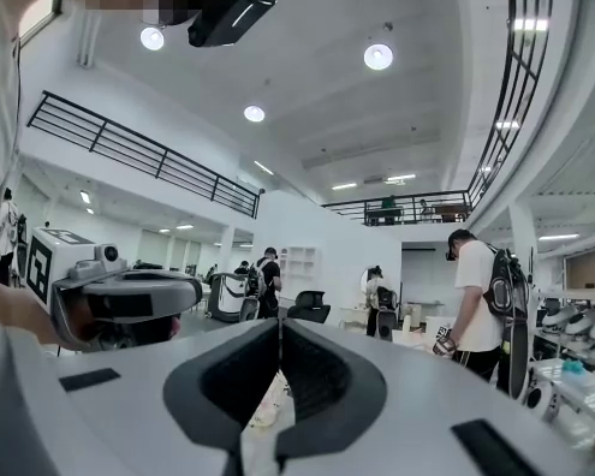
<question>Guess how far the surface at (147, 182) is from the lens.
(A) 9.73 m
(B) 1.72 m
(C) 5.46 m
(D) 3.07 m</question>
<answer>(D) 3.07 m</answer>
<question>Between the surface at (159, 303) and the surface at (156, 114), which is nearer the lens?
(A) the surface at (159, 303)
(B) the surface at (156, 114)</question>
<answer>(A) the surface at (159, 303)</answer>
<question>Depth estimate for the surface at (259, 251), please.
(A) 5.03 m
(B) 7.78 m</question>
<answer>(A) 5.03 m</answer>
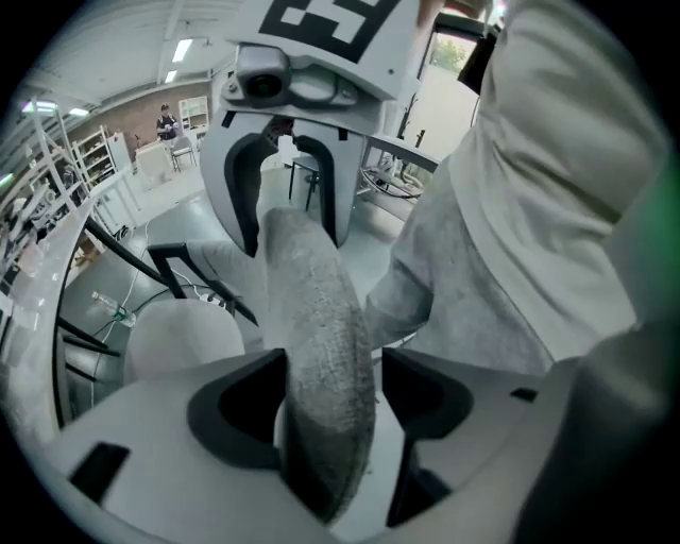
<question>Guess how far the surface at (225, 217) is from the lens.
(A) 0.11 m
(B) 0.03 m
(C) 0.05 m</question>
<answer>(A) 0.11 m</answer>
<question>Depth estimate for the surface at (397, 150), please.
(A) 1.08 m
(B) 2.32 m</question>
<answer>(A) 1.08 m</answer>
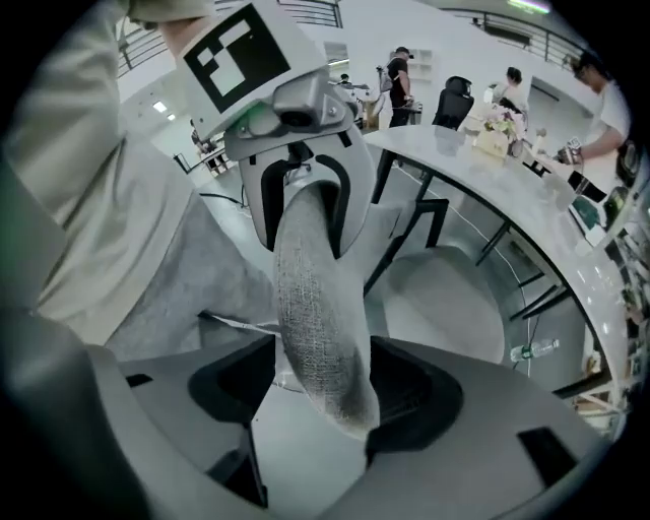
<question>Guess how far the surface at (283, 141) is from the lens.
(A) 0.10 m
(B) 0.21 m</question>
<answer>(A) 0.10 m</answer>
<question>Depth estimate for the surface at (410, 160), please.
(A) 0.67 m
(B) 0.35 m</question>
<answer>(B) 0.35 m</answer>
